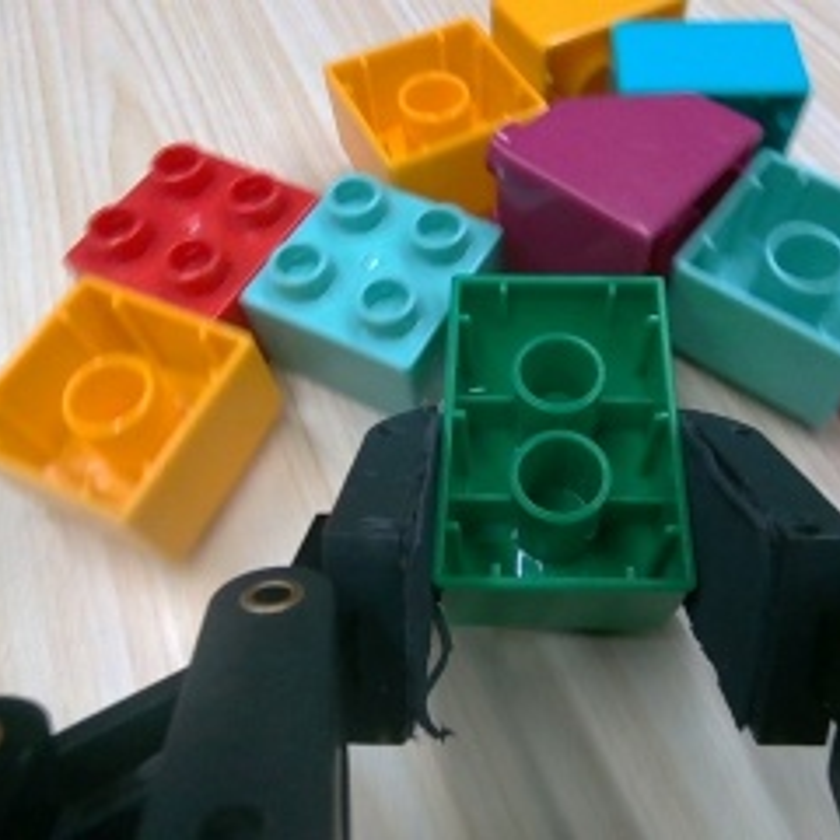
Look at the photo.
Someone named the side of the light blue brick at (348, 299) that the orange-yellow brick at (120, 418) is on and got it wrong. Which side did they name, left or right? right
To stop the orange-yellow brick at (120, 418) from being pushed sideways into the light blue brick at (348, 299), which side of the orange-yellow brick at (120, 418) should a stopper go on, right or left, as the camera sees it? right
